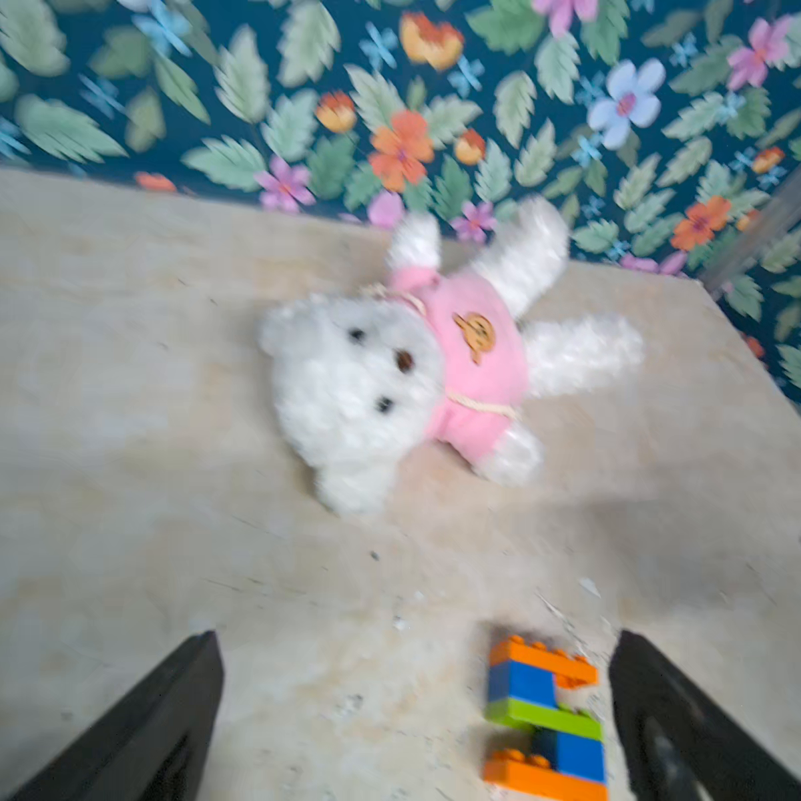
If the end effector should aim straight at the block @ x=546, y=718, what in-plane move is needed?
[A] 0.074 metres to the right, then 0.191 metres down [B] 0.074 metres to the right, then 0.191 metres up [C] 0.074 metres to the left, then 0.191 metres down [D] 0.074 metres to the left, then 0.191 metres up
[A] 0.074 metres to the right, then 0.191 metres down

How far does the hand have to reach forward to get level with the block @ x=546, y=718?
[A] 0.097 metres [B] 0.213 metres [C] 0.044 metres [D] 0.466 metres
[A] 0.097 metres

